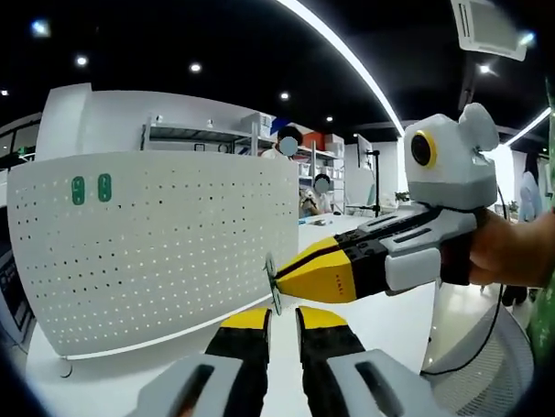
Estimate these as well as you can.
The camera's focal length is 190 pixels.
I'd like to know how much farther the spot at (357,192) is than the spot at (195,279) from where the camera is. I need it in cm.
Answer: 469.4
Where along the depth axis is the spot at (325,117), counting from the camera? I need it in cm.
Answer: 445.2
From where the camera sits, does the spot at (201,270) lie nearer than the spot at (237,104)? True or false?
Answer: True.
Depth to the spot at (152,158), please. I need it in cm.
Answer: 27.3
camera to the spot at (401,356) distance pls
I need it in cm.
Answer: 22.7
